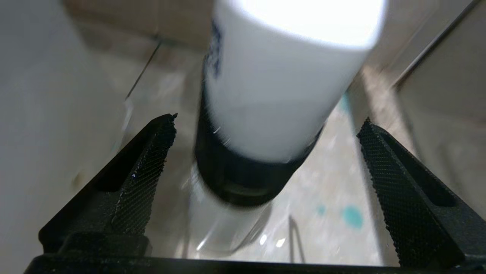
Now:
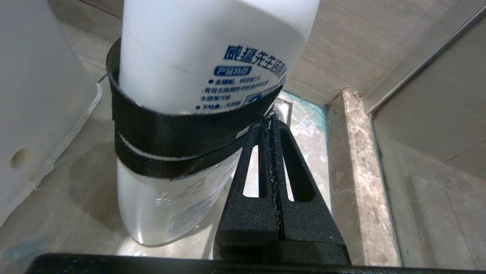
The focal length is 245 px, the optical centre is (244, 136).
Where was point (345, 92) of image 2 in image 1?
[363, 71]
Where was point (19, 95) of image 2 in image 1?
[71, 125]
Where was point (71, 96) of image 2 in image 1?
[108, 116]
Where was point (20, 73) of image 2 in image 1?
[70, 105]
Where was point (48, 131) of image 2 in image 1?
[95, 153]
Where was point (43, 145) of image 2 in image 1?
[94, 166]
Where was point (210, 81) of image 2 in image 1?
moved
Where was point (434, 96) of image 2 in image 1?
[461, 61]
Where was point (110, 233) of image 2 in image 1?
[165, 237]
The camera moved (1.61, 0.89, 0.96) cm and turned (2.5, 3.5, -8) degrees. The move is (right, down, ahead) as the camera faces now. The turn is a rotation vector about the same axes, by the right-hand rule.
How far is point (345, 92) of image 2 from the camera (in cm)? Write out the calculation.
Same point in image 1: (363, 71)
Lens distortion: small
Without the rotation = (363, 71) rotated by (-2.5, -3.5, 8) degrees = (351, 99)
Disparity in y = 99 - 92 = 7 px, too small to triangulate
Depth ~ 39.6 cm
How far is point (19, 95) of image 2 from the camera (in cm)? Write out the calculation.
Same point in image 1: (71, 125)
Lens distortion: small
Without the rotation = (71, 125) rotated by (-2.5, -3.5, 8) degrees = (51, 109)
Disparity in x = 51 - 19 = 32 px
Pixels from centre = 51 - 244 = -193 px
Depth = (focal length * move right - pixels from centre * move ahead) / disparity = (245 * 1.61 - (-193) * 0.96) / 32 = (394.45 - (-185.28)) / 32 = 579.73 / 32 = 18.1 cm
